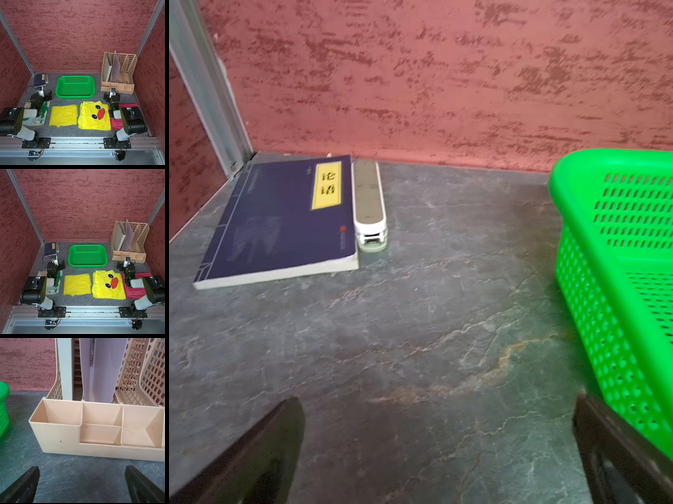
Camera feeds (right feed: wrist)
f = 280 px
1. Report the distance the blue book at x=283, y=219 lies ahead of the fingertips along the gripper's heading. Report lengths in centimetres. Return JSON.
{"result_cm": 21.0}
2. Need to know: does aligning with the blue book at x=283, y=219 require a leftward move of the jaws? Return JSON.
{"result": true}
